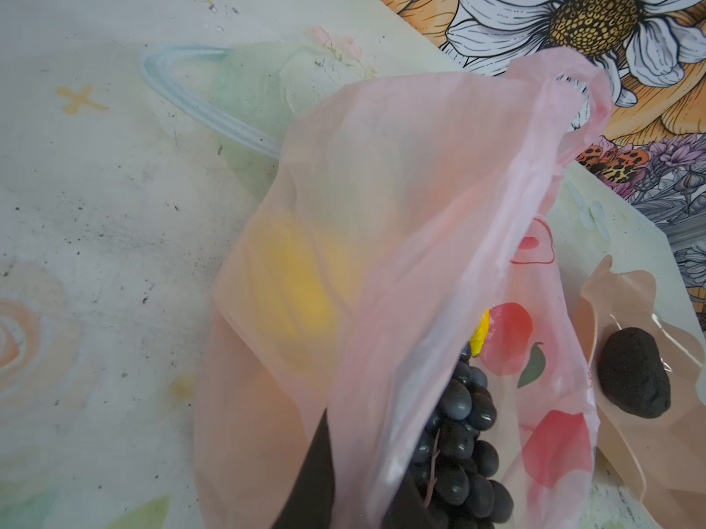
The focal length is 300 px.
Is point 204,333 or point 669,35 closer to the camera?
point 204,333

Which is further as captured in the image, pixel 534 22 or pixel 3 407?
pixel 534 22

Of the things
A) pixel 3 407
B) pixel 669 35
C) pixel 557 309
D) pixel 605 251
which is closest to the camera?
pixel 3 407

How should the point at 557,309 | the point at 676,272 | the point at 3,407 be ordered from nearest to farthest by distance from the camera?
the point at 3,407 < the point at 557,309 < the point at 676,272

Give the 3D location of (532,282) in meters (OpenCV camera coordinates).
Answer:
(0.147, 0.013, 0.243)

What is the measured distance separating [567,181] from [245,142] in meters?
0.523

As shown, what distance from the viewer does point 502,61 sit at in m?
0.431

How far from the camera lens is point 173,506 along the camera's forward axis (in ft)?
0.471

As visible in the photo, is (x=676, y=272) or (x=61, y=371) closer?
(x=61, y=371)

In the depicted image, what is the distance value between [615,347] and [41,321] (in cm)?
48.5

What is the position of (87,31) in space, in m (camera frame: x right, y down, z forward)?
(-0.175, -0.143, 0.192)

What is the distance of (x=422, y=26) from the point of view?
1.345ft

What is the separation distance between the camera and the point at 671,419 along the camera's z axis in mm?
341

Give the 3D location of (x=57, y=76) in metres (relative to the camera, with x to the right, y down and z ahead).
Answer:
(-0.177, -0.105, 0.175)

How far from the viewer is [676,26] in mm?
369

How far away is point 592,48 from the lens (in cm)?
40.2

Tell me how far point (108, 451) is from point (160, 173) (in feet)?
0.466

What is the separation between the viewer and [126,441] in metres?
0.142

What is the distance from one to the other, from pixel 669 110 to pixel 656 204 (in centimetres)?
25.6

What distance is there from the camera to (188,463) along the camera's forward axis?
15.0 centimetres

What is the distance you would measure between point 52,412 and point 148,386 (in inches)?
1.37

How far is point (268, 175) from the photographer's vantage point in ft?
0.730

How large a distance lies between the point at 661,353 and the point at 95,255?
1.846 ft
